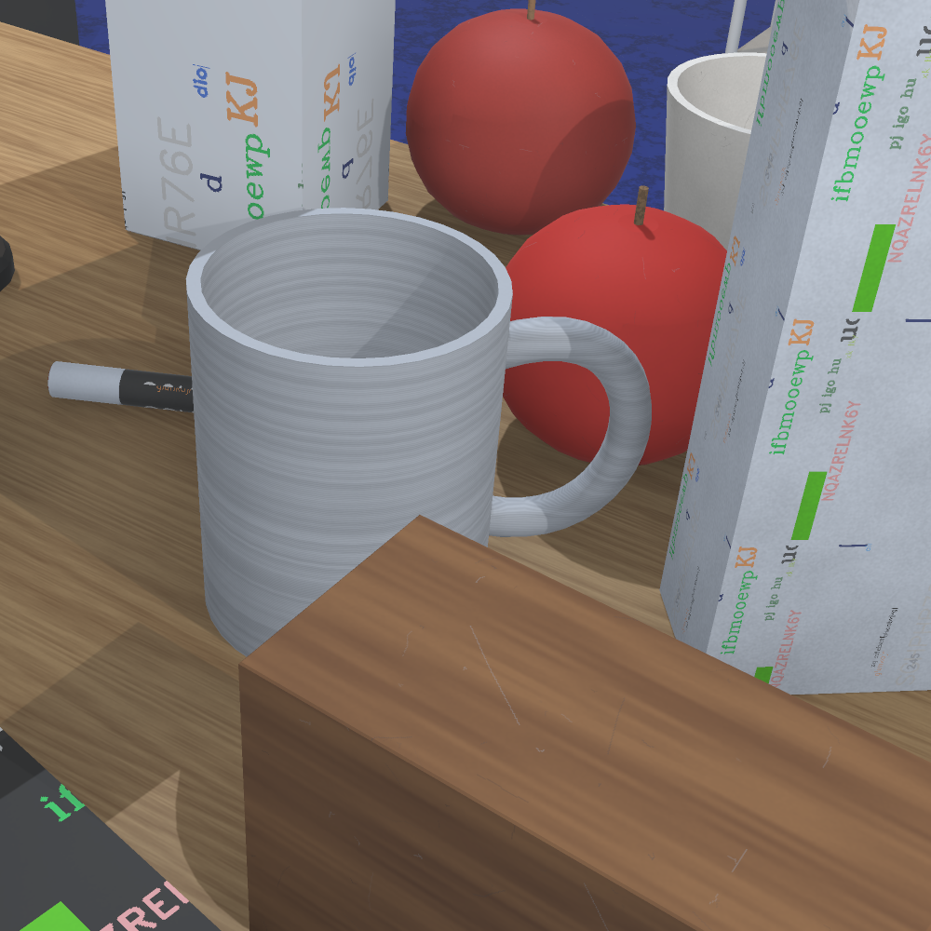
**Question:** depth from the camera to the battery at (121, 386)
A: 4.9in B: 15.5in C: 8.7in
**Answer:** B

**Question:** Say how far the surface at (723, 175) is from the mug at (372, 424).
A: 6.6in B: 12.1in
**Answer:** A

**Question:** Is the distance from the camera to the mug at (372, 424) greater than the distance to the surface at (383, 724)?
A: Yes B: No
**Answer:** A

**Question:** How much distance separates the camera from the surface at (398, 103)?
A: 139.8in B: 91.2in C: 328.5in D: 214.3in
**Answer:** B

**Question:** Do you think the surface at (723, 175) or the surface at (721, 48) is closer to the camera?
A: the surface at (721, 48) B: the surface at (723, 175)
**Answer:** B

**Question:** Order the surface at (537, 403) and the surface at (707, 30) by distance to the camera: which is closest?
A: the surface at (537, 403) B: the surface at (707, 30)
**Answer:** A

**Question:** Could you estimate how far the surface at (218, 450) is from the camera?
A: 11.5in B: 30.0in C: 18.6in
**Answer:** A

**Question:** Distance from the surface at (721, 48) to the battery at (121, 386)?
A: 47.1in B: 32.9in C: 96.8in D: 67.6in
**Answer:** C

